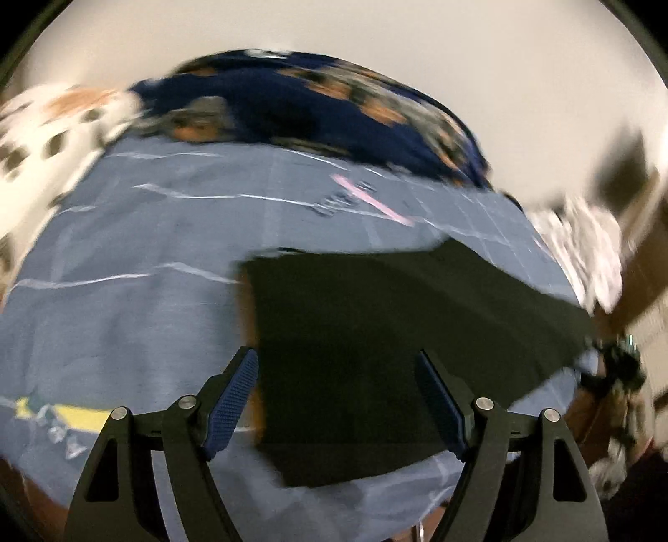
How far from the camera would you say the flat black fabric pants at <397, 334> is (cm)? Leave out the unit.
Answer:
21
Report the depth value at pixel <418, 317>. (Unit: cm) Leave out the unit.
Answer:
24
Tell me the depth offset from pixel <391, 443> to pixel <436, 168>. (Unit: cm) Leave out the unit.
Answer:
32
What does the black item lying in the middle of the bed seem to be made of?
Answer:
It seems to be made of soft fabric.
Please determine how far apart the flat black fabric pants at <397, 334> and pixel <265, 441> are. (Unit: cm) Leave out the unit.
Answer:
14
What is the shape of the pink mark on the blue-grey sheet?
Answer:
A thin, straight strip
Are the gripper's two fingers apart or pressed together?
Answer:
Apart (open)
